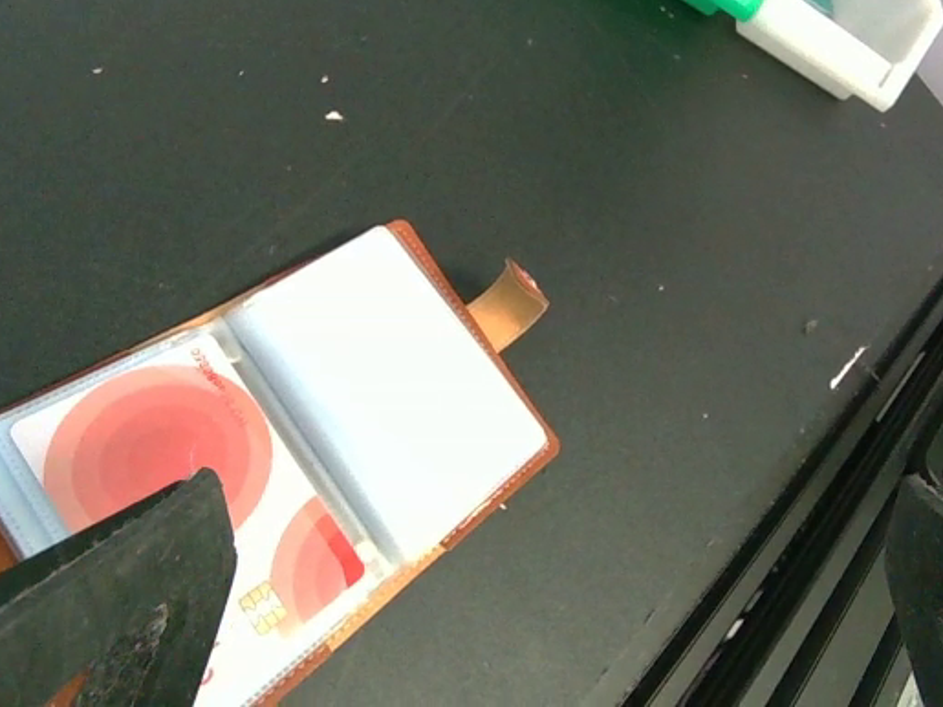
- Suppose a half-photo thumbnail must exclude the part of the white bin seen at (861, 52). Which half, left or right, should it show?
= left
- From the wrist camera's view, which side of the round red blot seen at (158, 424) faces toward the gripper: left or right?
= right
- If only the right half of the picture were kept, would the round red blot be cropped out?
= yes
